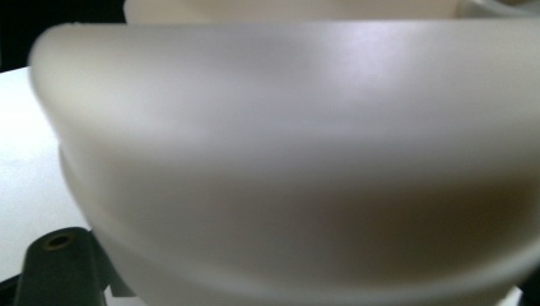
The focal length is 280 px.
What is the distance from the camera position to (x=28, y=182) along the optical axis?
0.592ft

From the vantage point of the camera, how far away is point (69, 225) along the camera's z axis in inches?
6.06

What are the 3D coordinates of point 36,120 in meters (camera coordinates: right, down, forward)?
(-0.204, -0.028, 0.241)

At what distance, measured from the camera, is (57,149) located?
0.681 ft

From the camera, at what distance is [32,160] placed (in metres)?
0.199

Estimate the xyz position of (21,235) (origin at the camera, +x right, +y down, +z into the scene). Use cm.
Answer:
(-13.5, 4.5, 14.9)

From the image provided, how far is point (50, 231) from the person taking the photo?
0.151 metres

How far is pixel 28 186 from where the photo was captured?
0.178 meters

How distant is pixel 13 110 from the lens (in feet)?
0.838

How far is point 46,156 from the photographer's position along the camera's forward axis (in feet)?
0.663

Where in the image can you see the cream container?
[299,158]
